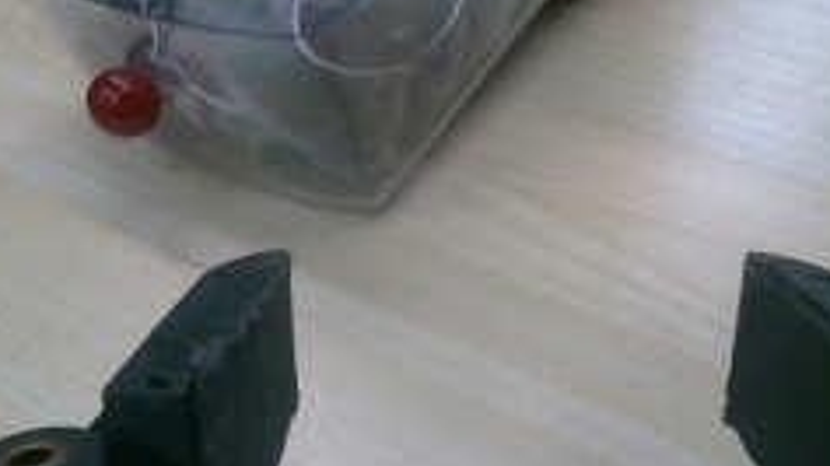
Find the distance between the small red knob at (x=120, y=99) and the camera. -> Around 0.184 m.
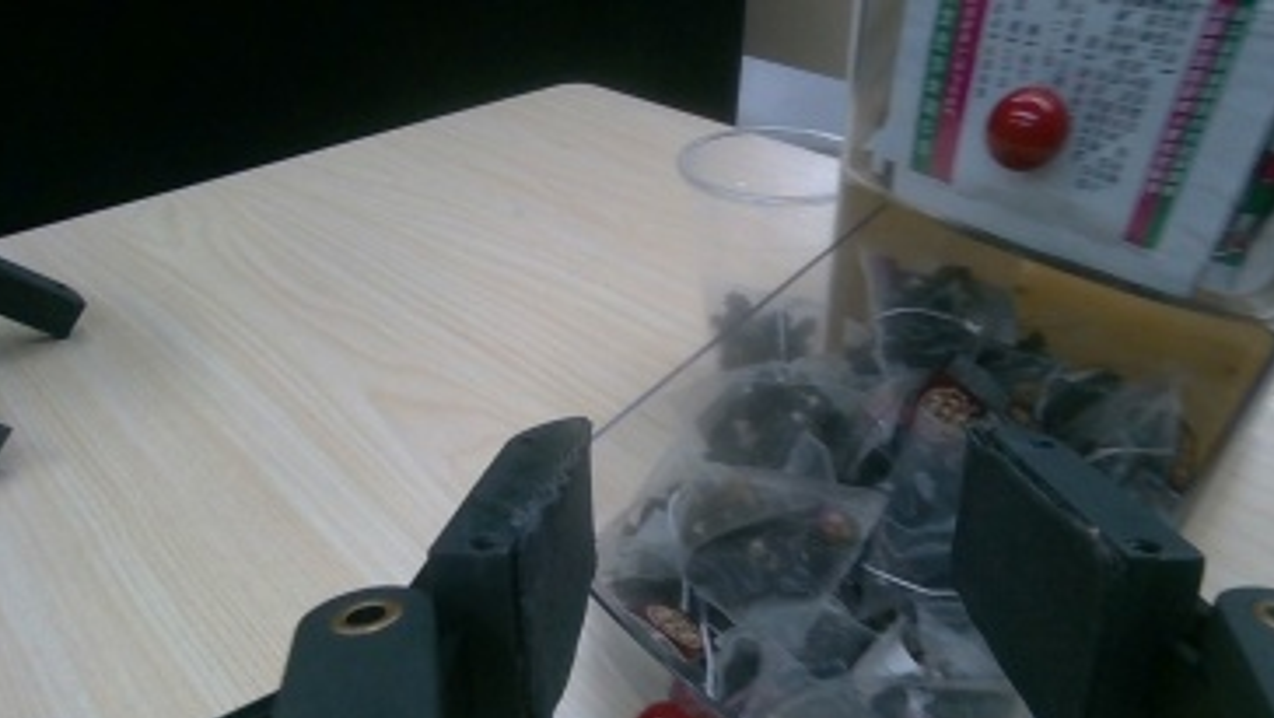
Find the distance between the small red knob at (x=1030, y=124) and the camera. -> Around 0.163 m.
